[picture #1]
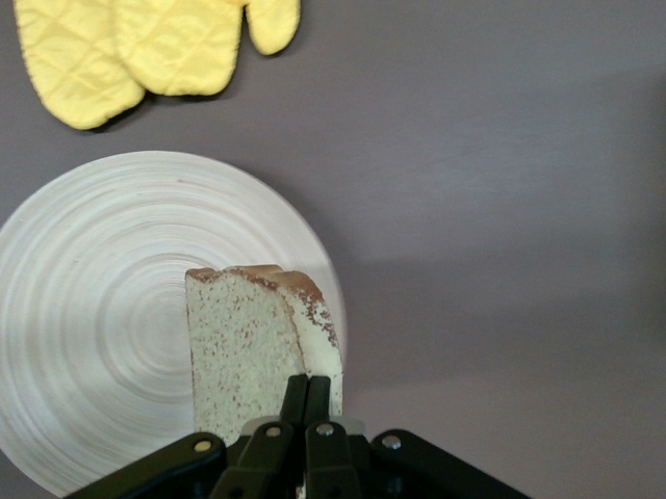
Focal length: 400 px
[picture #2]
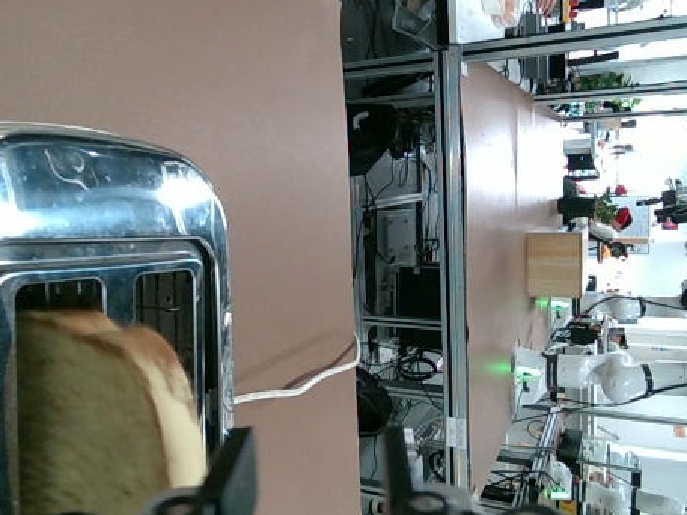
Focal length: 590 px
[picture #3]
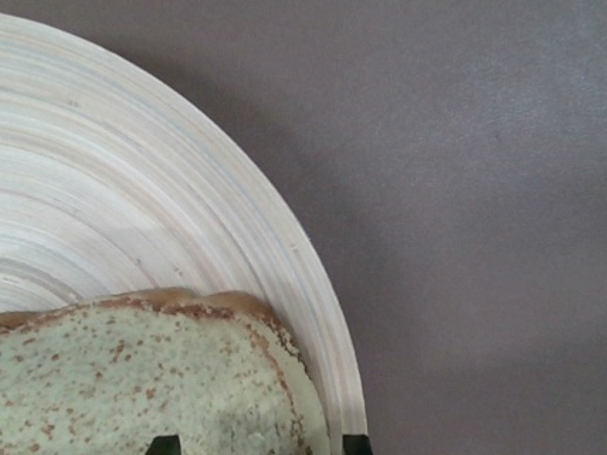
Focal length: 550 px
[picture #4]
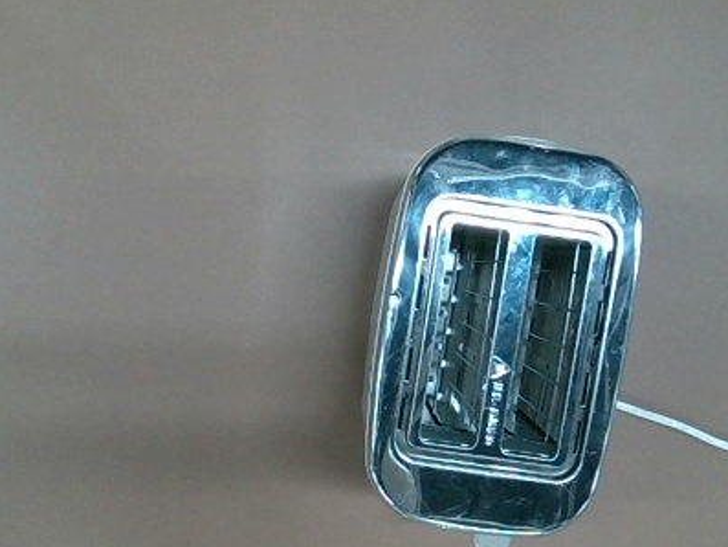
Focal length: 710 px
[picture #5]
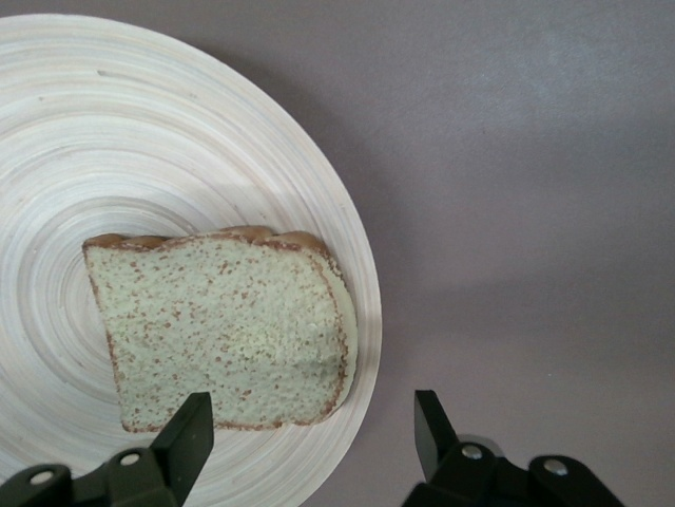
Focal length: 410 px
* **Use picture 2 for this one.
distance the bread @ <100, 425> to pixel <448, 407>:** 1359 mm
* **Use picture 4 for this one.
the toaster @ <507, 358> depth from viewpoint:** 440 mm
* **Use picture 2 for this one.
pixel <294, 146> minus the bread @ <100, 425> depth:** 487 mm
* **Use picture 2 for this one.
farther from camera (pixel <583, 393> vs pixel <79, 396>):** Pixel <583, 393>
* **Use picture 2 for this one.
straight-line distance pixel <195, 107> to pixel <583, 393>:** 1883 mm
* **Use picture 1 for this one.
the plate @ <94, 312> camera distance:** 341 mm
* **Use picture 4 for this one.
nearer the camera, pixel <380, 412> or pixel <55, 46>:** Pixel <380, 412>
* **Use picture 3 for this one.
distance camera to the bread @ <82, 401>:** 163 mm
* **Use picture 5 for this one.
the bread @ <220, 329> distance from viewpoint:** 199 mm
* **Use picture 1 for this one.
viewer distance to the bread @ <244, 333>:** 179 mm
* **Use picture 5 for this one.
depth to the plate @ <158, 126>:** 201 mm
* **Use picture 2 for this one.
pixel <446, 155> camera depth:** 1348 mm
